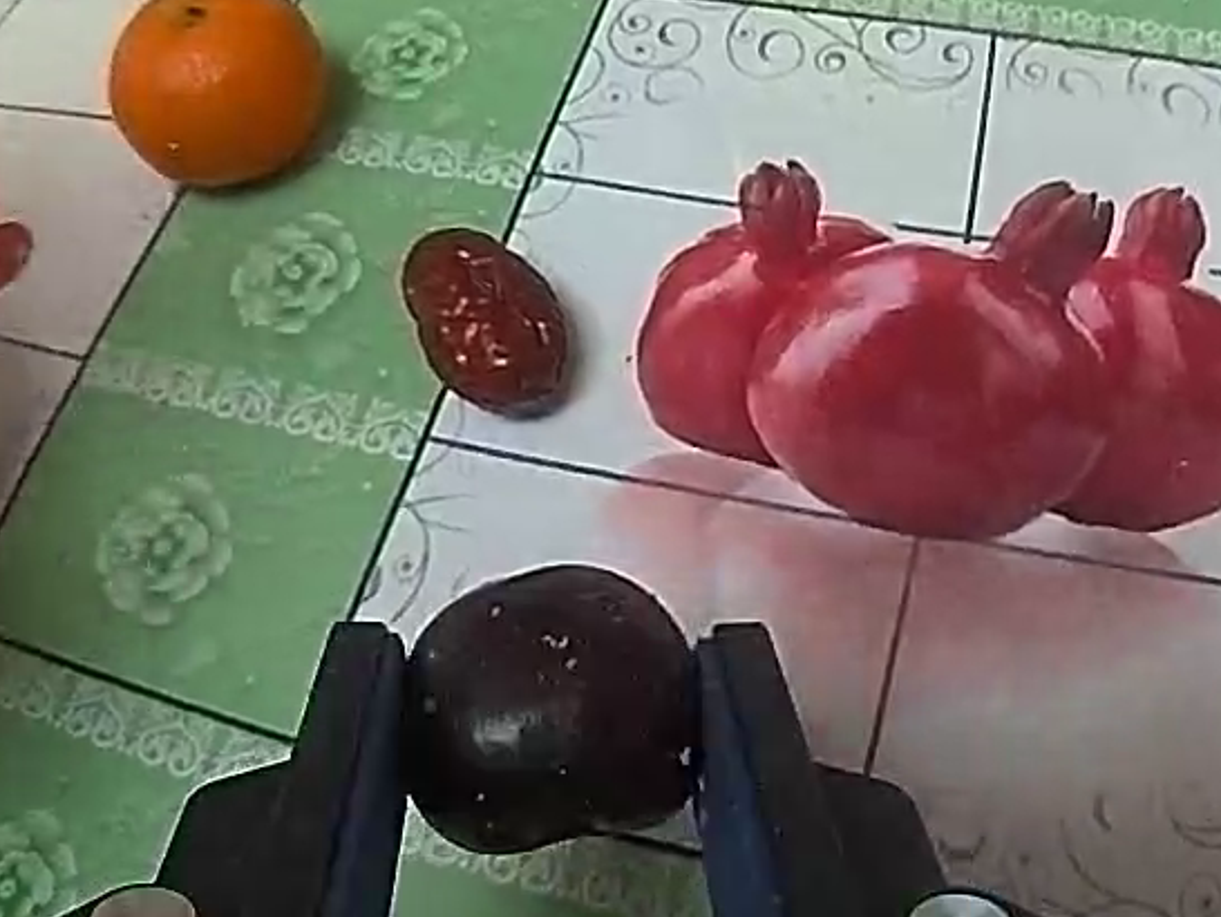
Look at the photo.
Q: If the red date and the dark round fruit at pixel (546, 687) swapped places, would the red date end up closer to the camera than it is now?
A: yes
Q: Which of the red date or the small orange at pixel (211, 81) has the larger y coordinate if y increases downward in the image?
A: the red date
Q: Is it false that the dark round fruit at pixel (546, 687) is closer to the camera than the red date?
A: no
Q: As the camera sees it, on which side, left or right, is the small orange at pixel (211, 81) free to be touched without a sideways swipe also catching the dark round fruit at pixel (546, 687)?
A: left
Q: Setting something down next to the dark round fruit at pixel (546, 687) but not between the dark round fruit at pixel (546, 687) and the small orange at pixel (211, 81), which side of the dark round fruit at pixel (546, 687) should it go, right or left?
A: right
